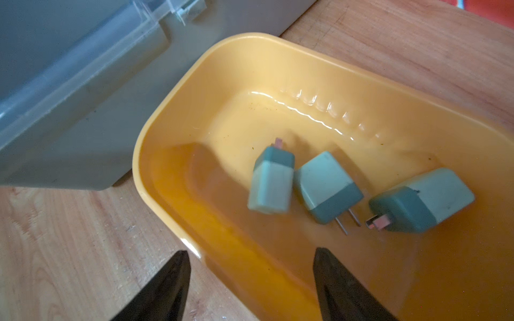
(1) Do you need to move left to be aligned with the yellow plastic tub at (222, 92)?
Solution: yes
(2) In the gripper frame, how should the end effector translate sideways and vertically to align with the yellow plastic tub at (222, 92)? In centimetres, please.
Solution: Left: 3.4 centimetres / up: 5.7 centimetres.
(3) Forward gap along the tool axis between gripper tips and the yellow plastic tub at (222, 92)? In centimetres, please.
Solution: 15.2 centimetres.
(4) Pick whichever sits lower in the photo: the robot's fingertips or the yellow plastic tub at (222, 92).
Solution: The robot's fingertips.
